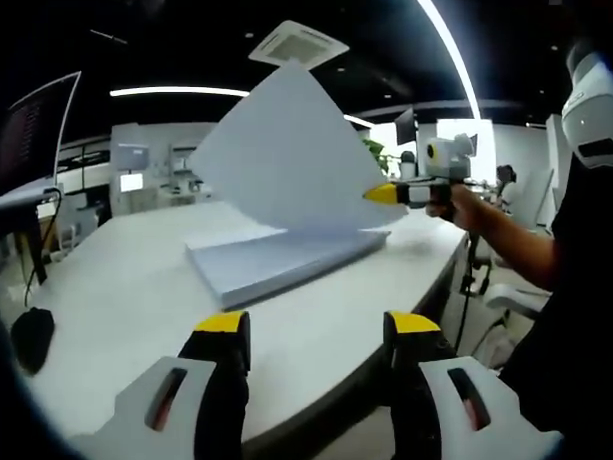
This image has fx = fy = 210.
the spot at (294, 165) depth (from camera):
28 cm
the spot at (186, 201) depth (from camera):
253 cm
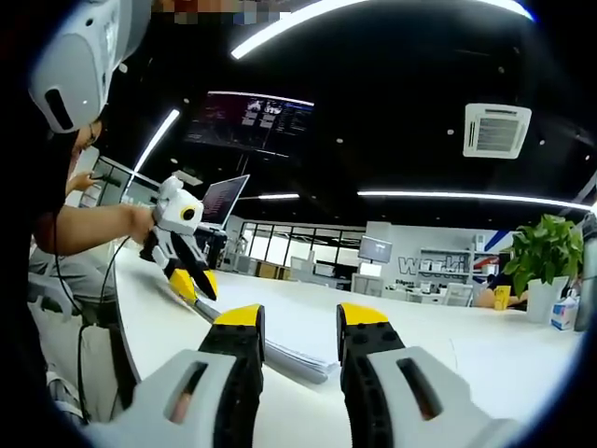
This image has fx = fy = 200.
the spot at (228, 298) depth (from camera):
29 cm
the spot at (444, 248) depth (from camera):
407 cm
